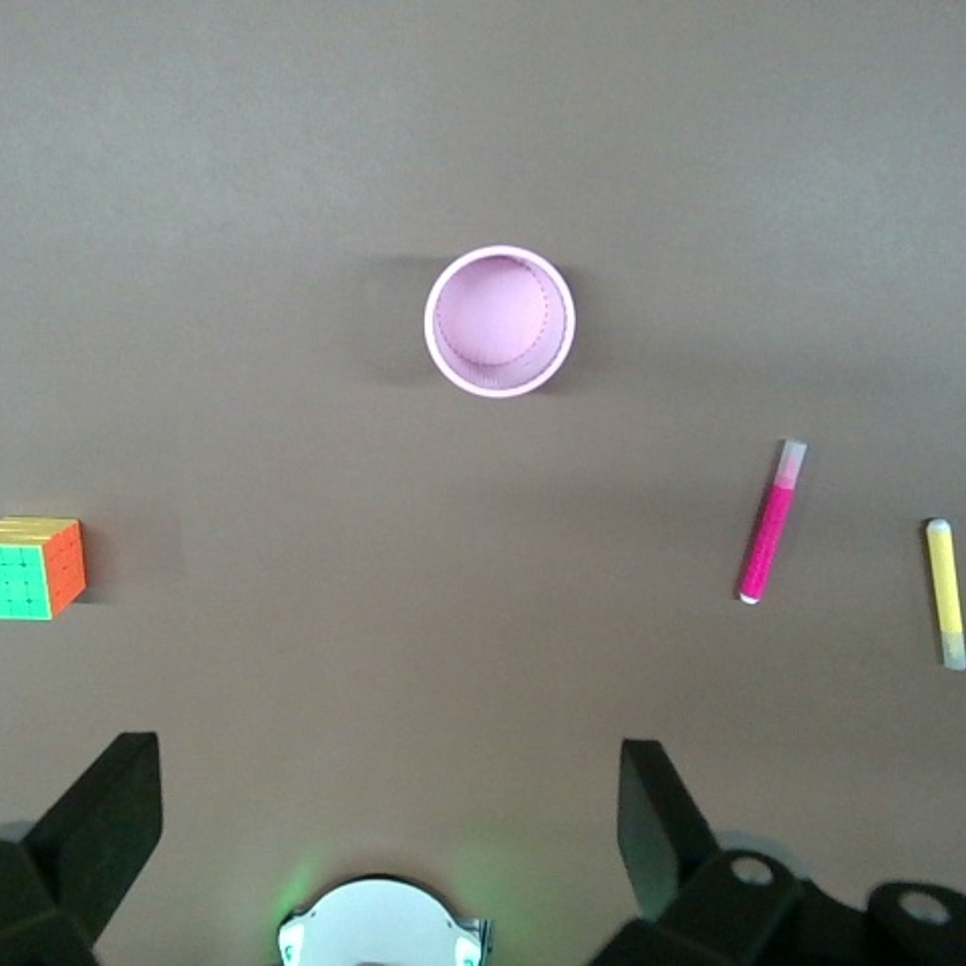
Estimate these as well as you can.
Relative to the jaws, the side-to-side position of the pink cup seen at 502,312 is fifty-five millimetres right.
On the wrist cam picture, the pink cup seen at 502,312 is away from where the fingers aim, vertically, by one hundred fifty-four millimetres up.
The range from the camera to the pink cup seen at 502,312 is five hundred fifty-six millimetres.
